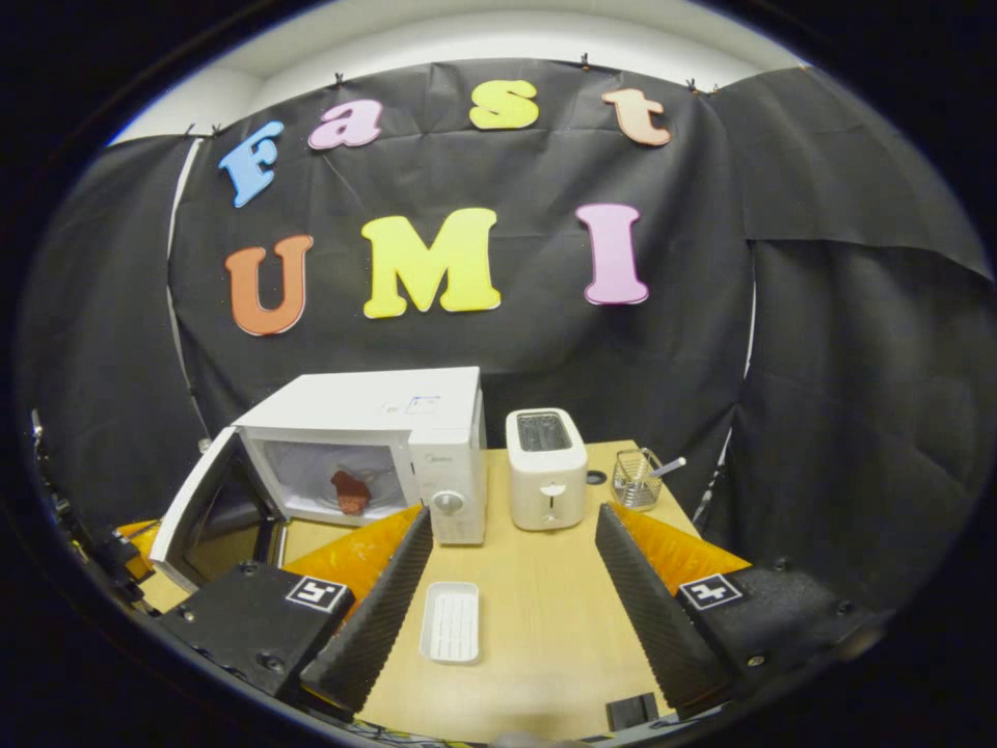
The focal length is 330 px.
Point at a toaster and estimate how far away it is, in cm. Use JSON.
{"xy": [546, 468], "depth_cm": 47.7}
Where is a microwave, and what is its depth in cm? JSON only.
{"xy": [373, 416], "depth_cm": 46.3}
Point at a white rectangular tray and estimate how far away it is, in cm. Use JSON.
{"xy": [451, 621], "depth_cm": 32.3}
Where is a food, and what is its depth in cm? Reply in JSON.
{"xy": [349, 490], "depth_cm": 54.8}
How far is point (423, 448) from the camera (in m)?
0.408
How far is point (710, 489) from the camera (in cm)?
102.4
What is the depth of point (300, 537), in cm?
45.8
